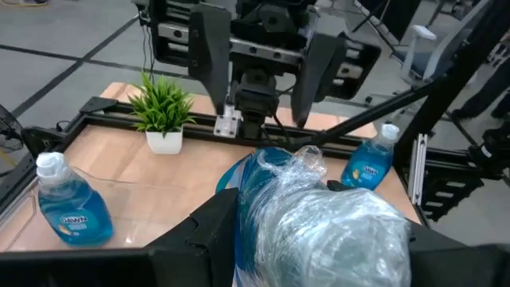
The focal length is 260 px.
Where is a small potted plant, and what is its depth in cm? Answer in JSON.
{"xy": [162, 106], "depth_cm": 45.6}
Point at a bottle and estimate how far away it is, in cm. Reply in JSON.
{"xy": [72, 203], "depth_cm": 31.2}
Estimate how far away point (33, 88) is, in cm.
197.9
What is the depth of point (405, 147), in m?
0.587
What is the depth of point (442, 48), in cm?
186.6
